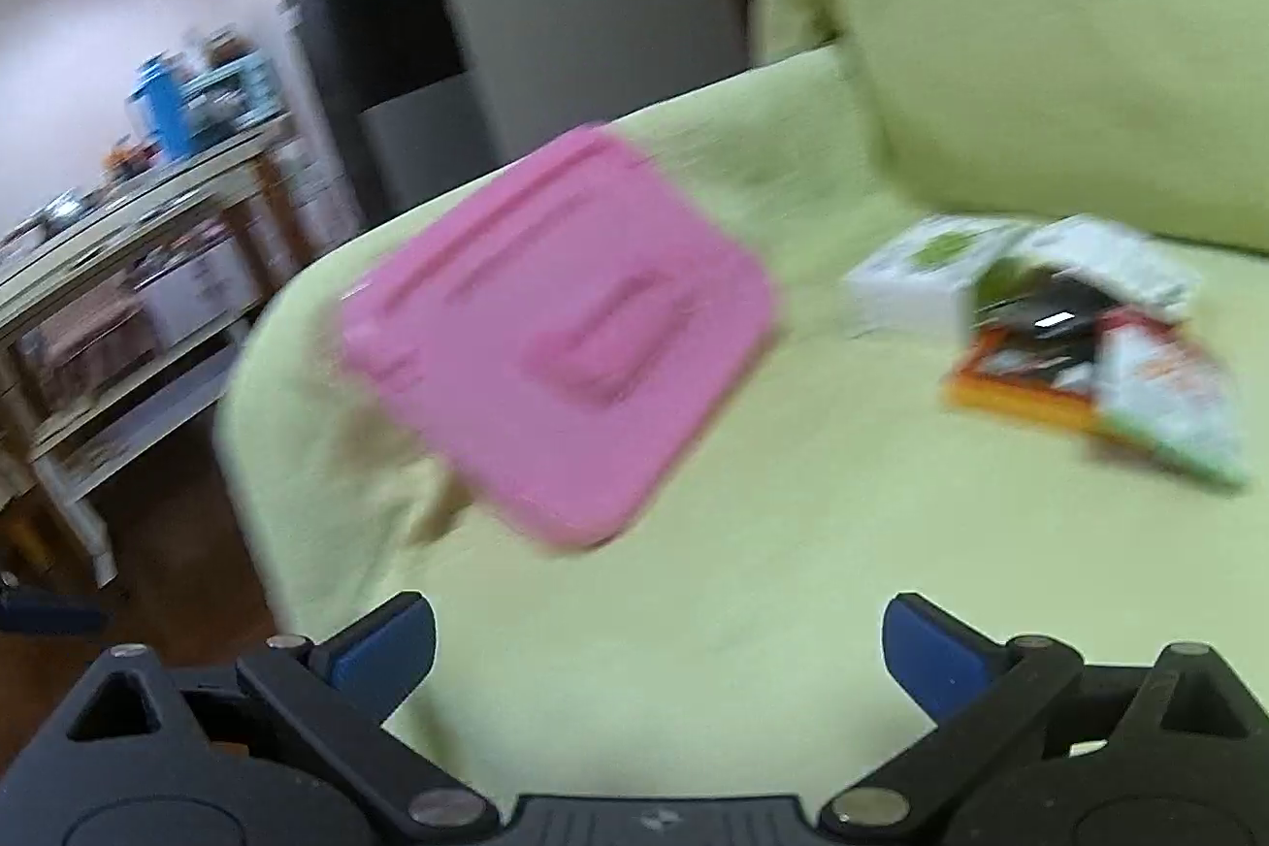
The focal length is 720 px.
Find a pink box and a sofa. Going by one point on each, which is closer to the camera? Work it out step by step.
Pink box: pixel (569, 338), depth: about 37.0 cm
Sofa: pixel (772, 629), depth: about 27.2 cm
Compare the depths: 27.2 < 37.0
Closer to the camera: sofa
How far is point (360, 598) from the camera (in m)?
0.36
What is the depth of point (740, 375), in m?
0.44
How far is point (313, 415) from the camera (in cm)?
33.6
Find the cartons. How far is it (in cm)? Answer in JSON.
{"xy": [921, 290], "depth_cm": 38.6}
